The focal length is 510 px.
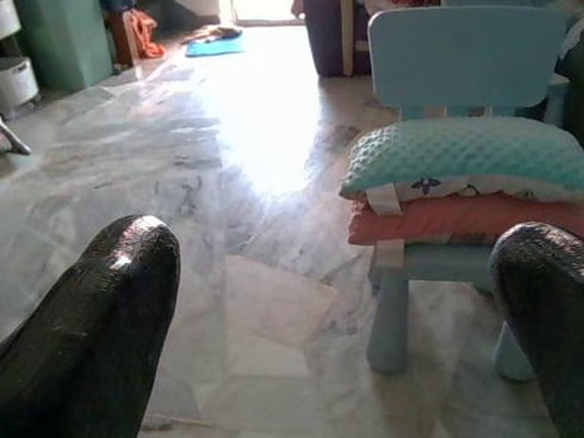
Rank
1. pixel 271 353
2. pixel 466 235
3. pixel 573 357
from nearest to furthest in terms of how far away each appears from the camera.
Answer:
pixel 573 357
pixel 466 235
pixel 271 353

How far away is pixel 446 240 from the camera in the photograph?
95.7cm

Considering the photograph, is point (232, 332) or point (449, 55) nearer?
point (449, 55)

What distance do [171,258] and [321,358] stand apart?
1121 mm

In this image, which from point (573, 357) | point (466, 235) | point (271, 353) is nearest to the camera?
point (573, 357)

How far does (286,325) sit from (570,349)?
1208 mm

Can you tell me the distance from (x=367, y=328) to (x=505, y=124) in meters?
0.57

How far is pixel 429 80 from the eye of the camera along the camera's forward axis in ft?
3.49

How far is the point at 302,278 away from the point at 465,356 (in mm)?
467

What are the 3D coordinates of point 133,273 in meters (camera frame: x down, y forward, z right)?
(0.008, 0.080, -0.024)

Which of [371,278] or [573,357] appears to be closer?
[573,357]

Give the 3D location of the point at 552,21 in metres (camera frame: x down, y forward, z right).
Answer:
(-0.391, 0.984, 0.515)

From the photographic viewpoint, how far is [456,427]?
99.9cm

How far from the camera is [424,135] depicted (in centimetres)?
95.3

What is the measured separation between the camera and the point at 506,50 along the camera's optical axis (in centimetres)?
101.7

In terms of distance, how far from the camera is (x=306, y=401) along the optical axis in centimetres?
107.7

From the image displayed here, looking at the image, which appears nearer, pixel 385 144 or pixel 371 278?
pixel 385 144

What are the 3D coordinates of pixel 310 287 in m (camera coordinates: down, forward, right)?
(0.182, 1.368, 0.050)

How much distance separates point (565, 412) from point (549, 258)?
2.5 cm

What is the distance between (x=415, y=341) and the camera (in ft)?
3.90

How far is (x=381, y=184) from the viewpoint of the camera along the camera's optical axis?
0.91 meters

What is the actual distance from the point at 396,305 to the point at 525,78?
542mm

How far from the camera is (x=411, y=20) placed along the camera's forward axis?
3.346ft
